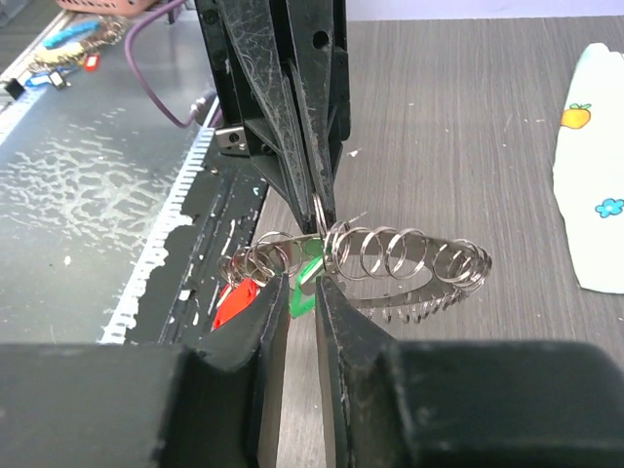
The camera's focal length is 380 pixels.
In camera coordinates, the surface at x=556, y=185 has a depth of 0.44 metres.
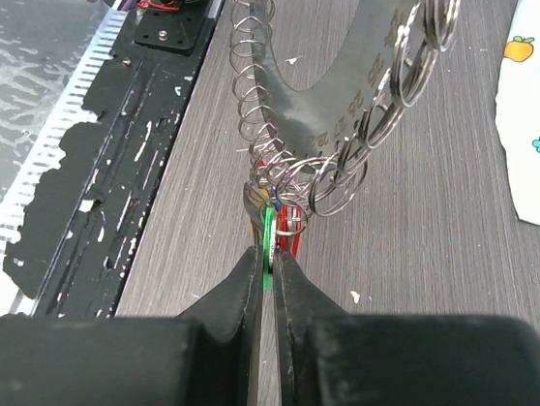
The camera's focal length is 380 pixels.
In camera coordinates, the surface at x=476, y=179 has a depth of 0.38 metres.
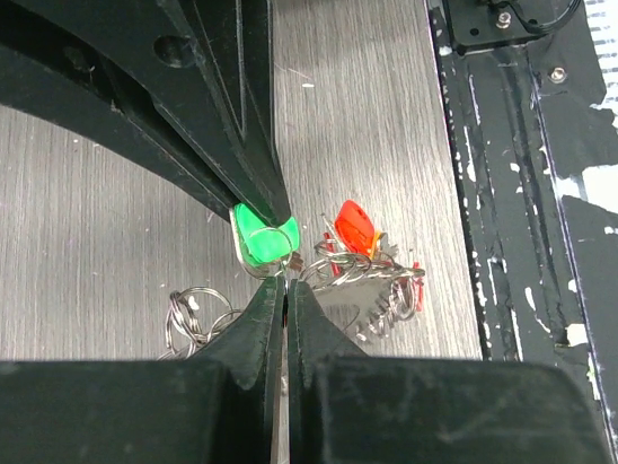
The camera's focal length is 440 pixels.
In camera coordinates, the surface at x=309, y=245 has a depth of 0.31 metres.
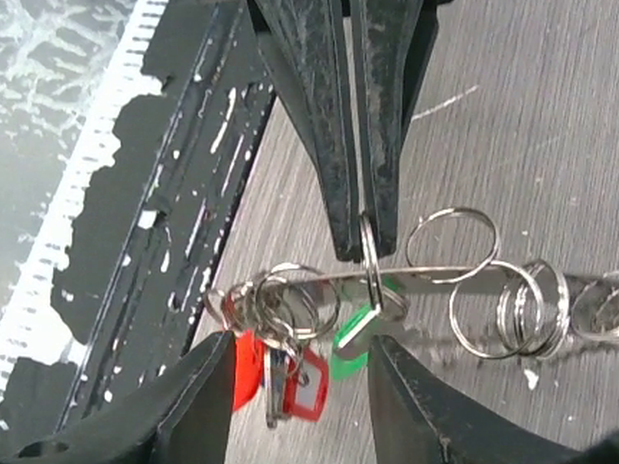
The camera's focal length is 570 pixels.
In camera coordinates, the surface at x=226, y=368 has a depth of 0.13 metres.
